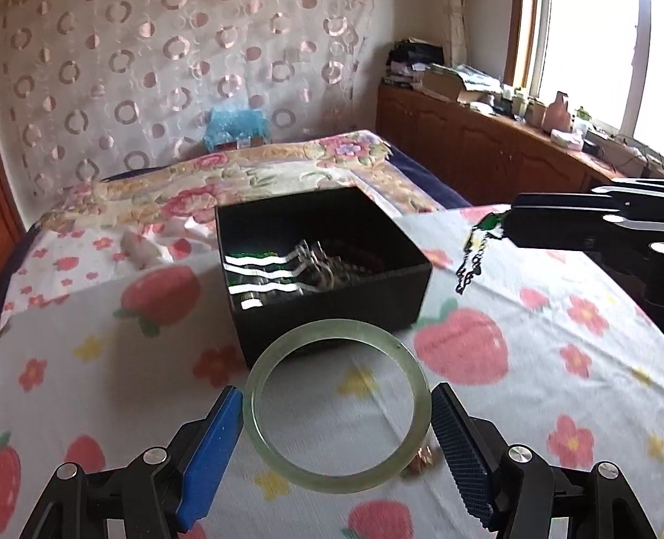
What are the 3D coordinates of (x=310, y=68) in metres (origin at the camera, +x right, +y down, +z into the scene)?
(-0.135, -1.263, 1.786)

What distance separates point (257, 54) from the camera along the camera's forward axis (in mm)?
1634

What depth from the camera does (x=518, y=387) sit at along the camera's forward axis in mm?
196

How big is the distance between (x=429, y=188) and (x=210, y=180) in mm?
782

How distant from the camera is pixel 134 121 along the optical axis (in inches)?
59.99

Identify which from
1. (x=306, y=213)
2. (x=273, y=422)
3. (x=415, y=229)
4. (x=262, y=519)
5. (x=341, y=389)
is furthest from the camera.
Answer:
(x=415, y=229)

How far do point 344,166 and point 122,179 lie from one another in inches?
35.44

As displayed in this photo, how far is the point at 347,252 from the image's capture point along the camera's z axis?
11.35 inches

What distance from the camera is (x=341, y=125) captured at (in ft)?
6.893

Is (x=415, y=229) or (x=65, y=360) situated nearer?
(x=65, y=360)

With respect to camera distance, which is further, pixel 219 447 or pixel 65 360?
pixel 65 360

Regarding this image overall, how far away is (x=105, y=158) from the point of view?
1552mm

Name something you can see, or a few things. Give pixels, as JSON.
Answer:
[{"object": "jade bangle", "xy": [337, 404]}]

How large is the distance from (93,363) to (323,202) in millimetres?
234

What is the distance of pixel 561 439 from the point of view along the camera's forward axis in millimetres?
161

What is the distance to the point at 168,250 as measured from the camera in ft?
2.455

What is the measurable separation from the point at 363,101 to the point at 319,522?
233.0 centimetres

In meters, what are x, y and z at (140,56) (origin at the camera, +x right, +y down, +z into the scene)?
(-1.050, -1.219, 1.314)
